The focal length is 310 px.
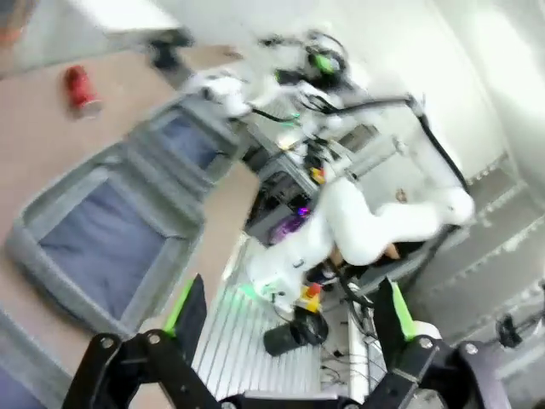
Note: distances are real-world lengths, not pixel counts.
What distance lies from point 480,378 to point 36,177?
54.2cm

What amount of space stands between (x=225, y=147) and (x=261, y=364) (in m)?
0.602

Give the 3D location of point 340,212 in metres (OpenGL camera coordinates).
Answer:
(0.162, -0.009, -0.775)

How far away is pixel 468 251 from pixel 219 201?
3045 mm

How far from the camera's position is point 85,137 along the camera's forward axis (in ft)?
1.646

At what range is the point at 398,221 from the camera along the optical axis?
712 mm

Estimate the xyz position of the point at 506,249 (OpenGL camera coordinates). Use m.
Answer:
(2.313, -0.403, -2.495)

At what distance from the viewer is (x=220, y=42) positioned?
294.9cm

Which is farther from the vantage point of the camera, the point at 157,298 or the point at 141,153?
the point at 141,153

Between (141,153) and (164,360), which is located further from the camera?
(141,153)

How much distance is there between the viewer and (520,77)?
6.433ft

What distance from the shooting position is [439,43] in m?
2.713

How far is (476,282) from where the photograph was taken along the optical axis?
2.532 meters

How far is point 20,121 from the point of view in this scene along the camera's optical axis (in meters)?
0.386

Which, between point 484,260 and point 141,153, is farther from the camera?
point 484,260

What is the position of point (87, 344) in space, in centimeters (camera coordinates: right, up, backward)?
(-24.4, -17.5, -32.0)

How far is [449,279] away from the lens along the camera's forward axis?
2806mm

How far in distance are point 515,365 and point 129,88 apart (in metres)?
2.441

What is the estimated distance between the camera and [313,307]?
999 millimetres

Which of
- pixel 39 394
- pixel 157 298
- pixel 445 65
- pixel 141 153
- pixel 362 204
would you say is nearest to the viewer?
pixel 39 394

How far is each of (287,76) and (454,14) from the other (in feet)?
9.581

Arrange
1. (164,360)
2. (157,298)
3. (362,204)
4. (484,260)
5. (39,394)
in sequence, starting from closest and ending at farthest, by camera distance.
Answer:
(164,360) < (39,394) < (157,298) < (362,204) < (484,260)

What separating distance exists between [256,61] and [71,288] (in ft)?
10.574
